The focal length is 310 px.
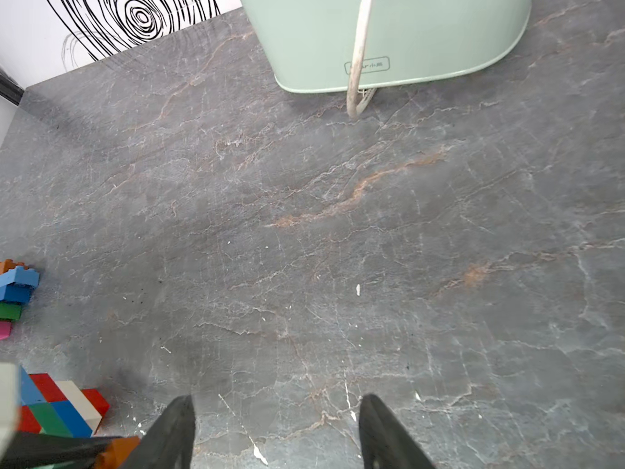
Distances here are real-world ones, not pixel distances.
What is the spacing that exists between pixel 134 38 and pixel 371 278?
59.5 centimetres

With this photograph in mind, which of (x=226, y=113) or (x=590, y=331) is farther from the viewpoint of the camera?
(x=226, y=113)

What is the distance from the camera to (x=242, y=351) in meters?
0.278

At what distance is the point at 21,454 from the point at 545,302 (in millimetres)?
328

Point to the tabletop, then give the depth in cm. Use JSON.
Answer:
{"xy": [366, 248], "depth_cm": 27.6}

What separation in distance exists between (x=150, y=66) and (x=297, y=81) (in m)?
0.313

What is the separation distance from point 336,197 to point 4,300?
46.9cm

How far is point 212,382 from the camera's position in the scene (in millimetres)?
277

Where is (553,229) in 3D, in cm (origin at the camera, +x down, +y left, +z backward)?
(-0.3, -16.9, -24.1)

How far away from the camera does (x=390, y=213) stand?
280 millimetres

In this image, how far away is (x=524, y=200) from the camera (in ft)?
0.828

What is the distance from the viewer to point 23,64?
60.8 cm

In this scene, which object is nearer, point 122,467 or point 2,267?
point 122,467

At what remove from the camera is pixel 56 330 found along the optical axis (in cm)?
35.9

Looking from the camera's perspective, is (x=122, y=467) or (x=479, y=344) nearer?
(x=122, y=467)

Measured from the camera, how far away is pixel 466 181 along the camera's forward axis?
0.883ft

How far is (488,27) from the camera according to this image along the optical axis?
24.1 centimetres

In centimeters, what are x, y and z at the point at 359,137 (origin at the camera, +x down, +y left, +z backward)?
(-9.0, -4.4, -31.3)
